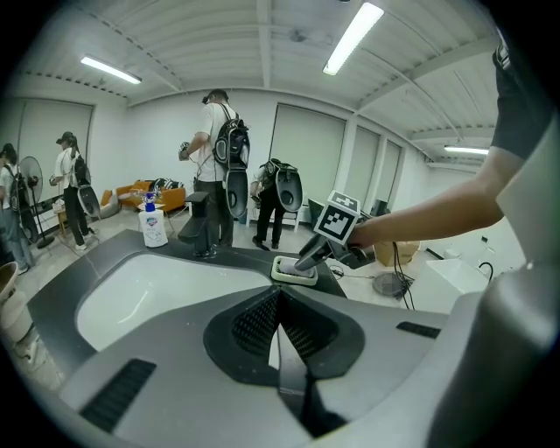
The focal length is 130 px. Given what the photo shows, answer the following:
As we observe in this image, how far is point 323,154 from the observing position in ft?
8.65

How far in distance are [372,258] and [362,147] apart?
348.3 cm

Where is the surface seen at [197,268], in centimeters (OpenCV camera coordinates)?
(-23.0, 12.9, 32.8)

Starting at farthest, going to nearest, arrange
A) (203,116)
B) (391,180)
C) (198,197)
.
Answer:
1. (391,180)
2. (203,116)
3. (198,197)

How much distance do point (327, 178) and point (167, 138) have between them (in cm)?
386.2

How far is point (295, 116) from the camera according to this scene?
234.6 cm

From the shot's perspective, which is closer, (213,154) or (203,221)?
(203,221)

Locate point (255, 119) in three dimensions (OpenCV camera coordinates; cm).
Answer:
(-46.8, -211.9, 228.2)

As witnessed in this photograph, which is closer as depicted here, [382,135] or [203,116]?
[203,116]

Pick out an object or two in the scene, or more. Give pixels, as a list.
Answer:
- hand-wash bottle (152, 227)

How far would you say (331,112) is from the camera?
7.352 feet

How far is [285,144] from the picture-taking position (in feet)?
8.35

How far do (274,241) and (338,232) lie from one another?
5.608 ft

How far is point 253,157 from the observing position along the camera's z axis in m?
2.55

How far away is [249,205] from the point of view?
91.13 inches

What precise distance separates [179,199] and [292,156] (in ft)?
8.77

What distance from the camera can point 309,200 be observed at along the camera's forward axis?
2511 mm

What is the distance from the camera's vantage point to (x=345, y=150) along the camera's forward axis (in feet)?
8.20
